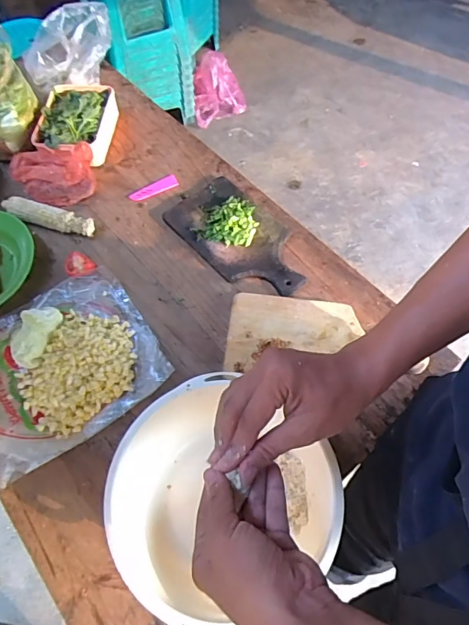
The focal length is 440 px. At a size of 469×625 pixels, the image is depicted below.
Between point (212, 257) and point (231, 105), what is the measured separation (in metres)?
1.59

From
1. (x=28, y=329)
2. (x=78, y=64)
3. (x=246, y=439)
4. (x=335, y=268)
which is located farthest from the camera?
(x=78, y=64)

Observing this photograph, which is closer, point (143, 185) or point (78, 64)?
point (143, 185)

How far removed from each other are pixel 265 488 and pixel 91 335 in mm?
379

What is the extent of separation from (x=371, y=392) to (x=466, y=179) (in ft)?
6.03

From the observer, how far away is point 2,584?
3.845 feet

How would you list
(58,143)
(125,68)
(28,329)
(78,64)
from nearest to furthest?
(28,329) < (58,143) < (78,64) < (125,68)

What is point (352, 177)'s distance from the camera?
6.163 feet

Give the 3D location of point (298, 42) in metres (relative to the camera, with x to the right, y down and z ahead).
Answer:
(0.341, -1.433, 2.352)

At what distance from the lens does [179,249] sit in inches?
28.81

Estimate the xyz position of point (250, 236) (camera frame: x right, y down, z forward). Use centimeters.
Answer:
(2.7, -12.6, 73.5)

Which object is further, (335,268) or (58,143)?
(58,143)

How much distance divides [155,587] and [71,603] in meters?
0.14

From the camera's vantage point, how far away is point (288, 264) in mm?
714

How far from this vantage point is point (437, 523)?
1.301ft

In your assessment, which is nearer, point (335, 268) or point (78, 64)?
point (335, 268)

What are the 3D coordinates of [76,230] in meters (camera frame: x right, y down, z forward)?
(-0.267, -0.138, 0.747)

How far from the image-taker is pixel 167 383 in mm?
611

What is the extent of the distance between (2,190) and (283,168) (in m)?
1.31

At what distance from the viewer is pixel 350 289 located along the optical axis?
69.4 centimetres

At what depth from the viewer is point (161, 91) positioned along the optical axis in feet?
6.11

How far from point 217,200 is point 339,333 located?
0.31m

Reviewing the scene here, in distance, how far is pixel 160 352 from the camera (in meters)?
0.63
